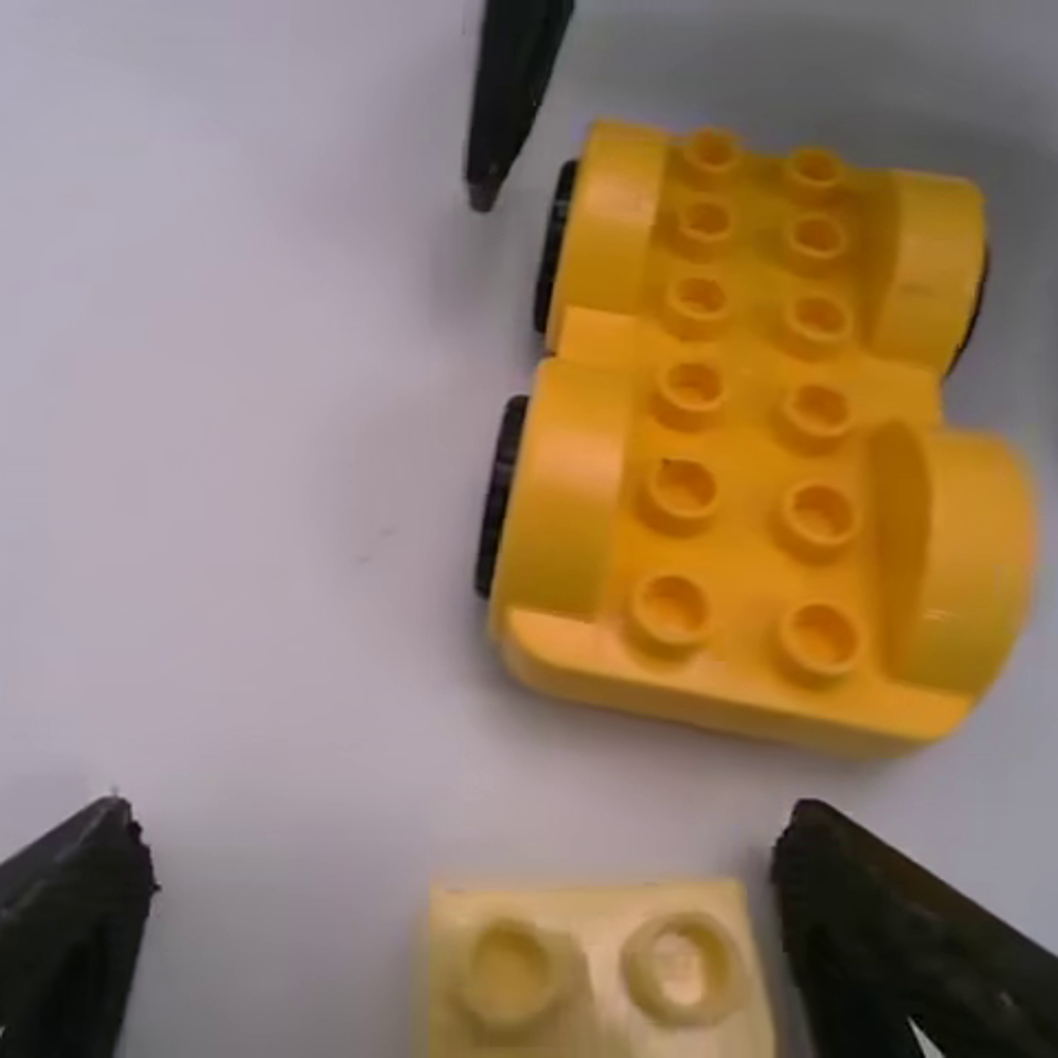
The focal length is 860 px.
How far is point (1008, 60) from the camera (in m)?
0.193
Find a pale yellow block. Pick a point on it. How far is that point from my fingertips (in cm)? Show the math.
Where the fingertips would meet: pixel (453, 849), depth ~ 9.5 cm
Pale yellow block: pixel (605, 970), depth ~ 7.8 cm
Ahead = object depth - fingertip depth = 7.8 - 9.5 = -1.7 cm
Right of the fingertips ~ 1.4 cm
Down from the fingertips ~ 0.5 cm
Straight-line distance = sqrt(ahead**2 + right**2 + down**2) = sqrt((-1.7)**2 + 1.4**2 + 0.5**2) = 2.3 cm
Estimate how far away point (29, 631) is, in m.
0.116
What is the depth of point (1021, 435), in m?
0.138
